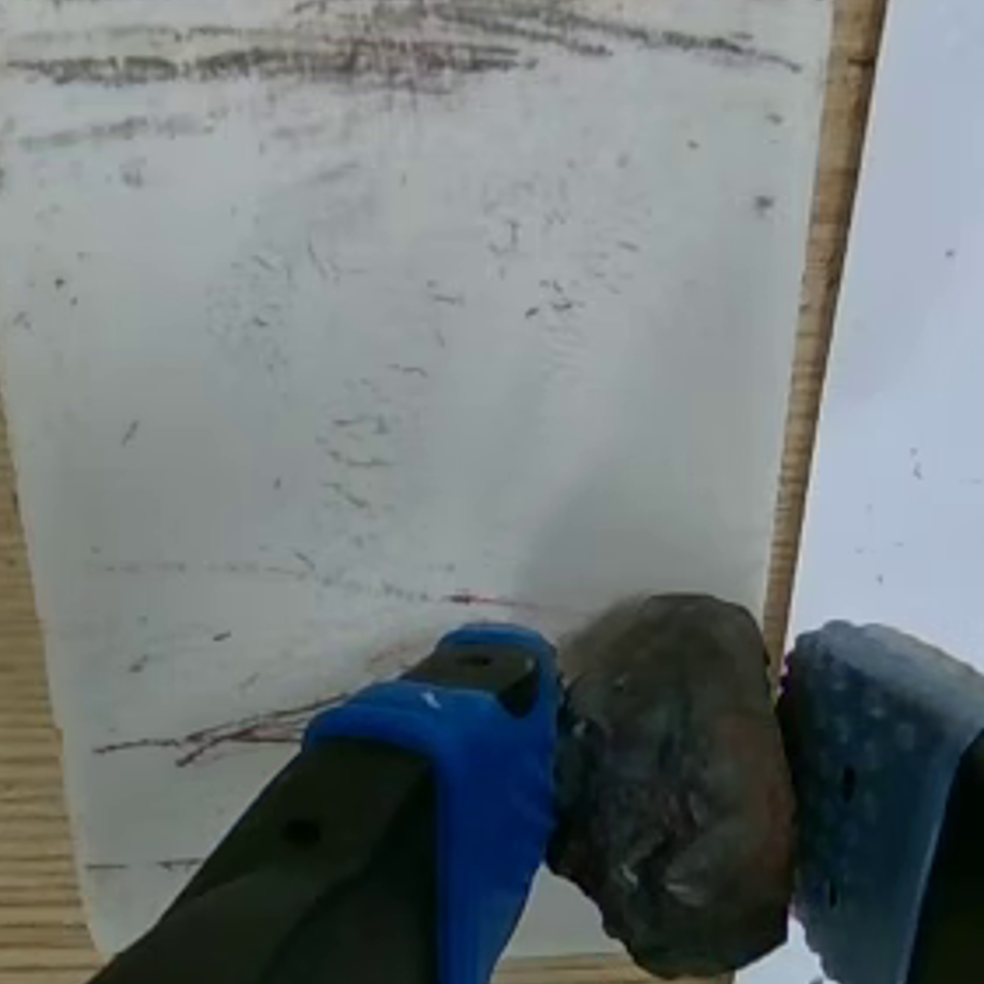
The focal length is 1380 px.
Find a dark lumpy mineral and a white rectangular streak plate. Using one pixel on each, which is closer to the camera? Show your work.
Dark lumpy mineral: at (674, 814), depth ~ 12.7 cm
White rectangular streak plate: at (386, 155), depth ~ 9.5 cm
Compare the depths: 9.5 < 12.7
Closer: white rectangular streak plate
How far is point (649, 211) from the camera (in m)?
0.100
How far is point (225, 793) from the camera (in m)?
0.120
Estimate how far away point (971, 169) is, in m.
0.111
